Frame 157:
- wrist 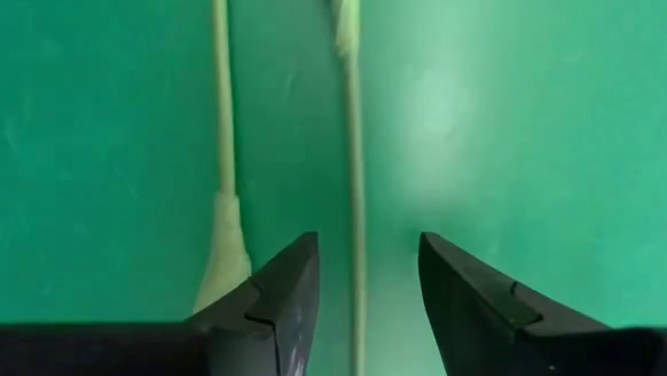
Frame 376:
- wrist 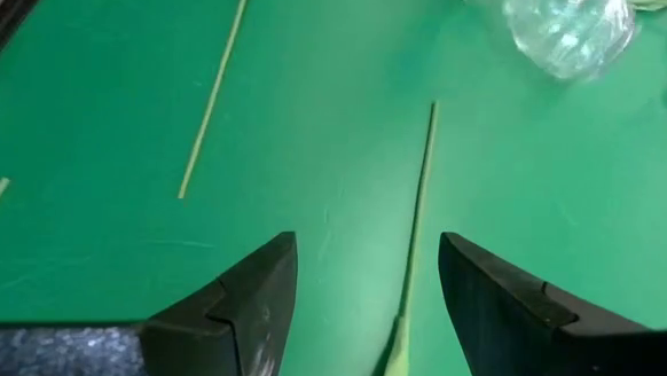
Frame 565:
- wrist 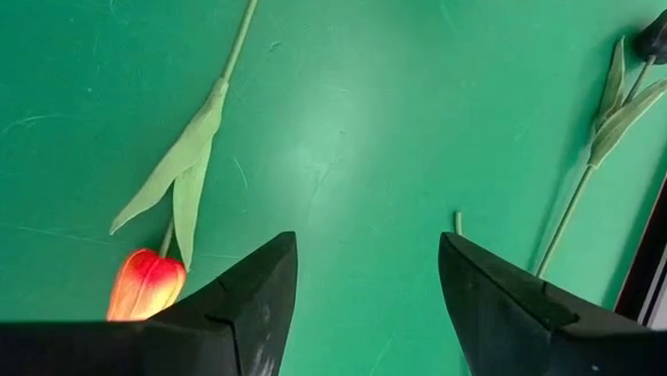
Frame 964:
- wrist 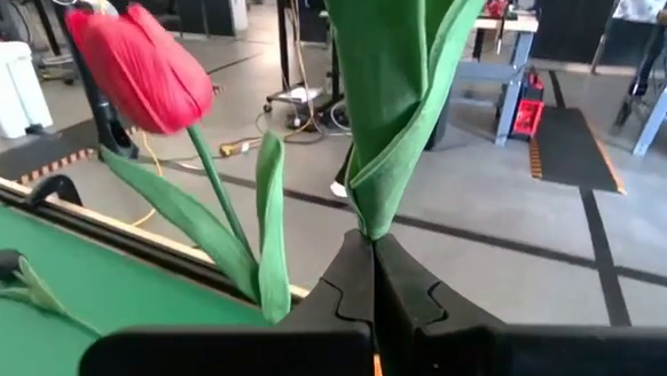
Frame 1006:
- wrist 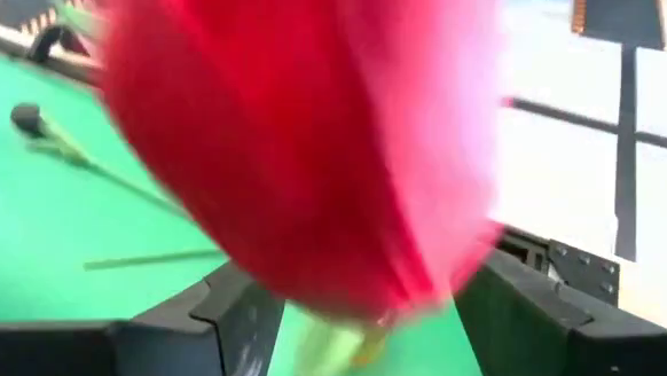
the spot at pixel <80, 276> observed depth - 0.357 metres
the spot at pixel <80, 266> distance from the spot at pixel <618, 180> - 1.771 metres
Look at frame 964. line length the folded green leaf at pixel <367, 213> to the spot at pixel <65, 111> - 3.980 metres
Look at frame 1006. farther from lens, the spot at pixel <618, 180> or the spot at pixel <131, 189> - the spot at pixel <618, 180>
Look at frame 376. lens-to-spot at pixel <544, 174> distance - 0.315 metres
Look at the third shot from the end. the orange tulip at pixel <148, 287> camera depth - 0.195 metres
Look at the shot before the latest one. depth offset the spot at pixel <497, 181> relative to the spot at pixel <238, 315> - 1.880 metres
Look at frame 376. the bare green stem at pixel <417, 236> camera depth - 0.279 metres
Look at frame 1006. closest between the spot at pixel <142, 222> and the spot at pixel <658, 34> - the spot at pixel <142, 222>
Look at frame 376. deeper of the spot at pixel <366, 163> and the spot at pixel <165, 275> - the spot at pixel <366, 163>
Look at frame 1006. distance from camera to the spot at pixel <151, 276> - 0.356 metres
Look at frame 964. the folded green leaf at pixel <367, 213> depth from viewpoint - 0.102 metres
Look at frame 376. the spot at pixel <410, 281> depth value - 0.269 metres
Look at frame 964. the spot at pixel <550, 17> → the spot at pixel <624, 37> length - 0.838 metres
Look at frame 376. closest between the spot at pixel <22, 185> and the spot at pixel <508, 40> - the spot at pixel <22, 185>
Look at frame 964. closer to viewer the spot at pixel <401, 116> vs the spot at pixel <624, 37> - the spot at pixel <401, 116>
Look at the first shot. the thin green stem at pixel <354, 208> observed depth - 0.116 metres
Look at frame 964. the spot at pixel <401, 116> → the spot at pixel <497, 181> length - 2.418 metres
